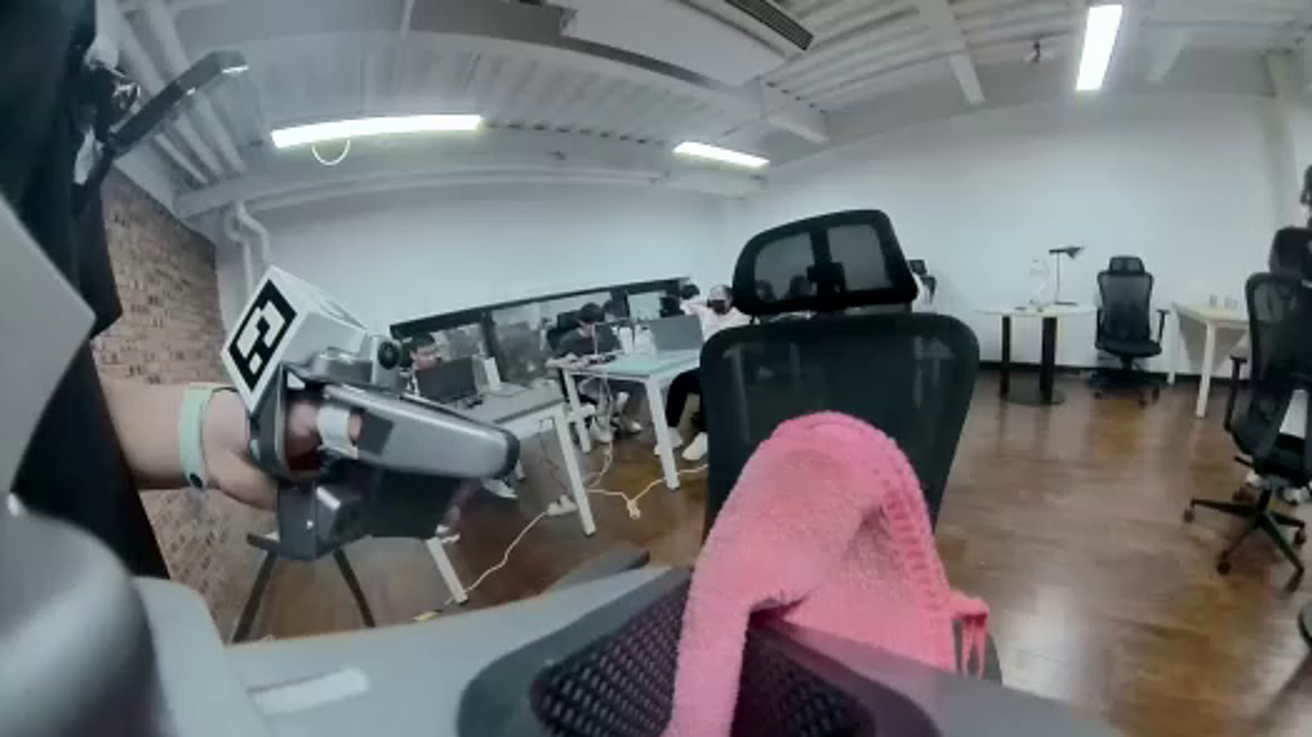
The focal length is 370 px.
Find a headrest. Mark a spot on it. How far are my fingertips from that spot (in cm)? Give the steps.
Where the fingertips would meet: pixel (687, 568), depth ≈ 10.7 cm
Headrest: pixel (835, 261), depth ≈ 60.8 cm
Ahead = object depth − fingertip depth = 60.8 − 10.7 = 50.1 cm
Right of the fingertips ≈ 22.1 cm
Down from the fingertips ≈ -27.8 cm
Straight-line distance = √(ahead² + right² + down²) = √(50.1² + 22.1² + (-27.8)²) = 61.4 cm
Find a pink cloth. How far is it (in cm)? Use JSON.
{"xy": [818, 540], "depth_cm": 9.6}
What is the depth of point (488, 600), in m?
1.383
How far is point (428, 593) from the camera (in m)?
1.418
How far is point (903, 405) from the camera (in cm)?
53.8
